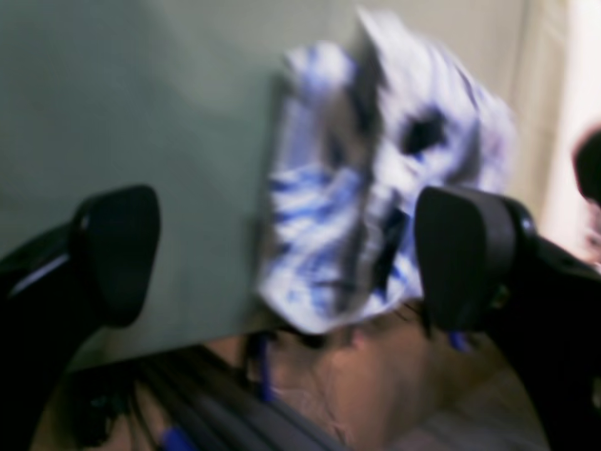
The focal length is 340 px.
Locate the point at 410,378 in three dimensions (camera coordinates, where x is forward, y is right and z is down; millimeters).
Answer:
(1651, 532, 738)

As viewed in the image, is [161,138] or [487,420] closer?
[161,138]

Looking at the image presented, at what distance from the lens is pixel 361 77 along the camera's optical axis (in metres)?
0.209

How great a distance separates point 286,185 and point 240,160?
30mm

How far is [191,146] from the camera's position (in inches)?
6.94

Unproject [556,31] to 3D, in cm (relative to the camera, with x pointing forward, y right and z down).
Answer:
(52.6, 39.0, -29.5)

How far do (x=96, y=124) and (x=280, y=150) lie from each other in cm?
9.7

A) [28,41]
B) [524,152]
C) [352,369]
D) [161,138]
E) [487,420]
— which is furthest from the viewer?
[487,420]

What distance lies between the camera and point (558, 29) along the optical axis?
53.0 cm

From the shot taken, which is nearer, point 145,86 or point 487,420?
point 145,86

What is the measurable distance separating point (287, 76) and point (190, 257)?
0.124m

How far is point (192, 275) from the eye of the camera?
0.178 metres

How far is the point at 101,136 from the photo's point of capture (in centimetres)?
14.9

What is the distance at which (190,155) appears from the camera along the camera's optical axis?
0.577 feet

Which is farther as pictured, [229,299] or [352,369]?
[352,369]

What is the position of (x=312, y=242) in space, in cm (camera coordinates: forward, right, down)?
(20.5, 0.7, 1.0)

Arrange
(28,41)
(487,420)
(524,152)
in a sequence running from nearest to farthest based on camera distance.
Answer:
(28,41)
(524,152)
(487,420)

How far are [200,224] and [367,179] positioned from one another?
0.105 metres

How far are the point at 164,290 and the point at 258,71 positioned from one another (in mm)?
134

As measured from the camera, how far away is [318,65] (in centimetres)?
19.8

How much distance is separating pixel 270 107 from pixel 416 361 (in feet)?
5.709

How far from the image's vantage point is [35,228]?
13.5 centimetres

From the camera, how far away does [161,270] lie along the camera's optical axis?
0.167 metres
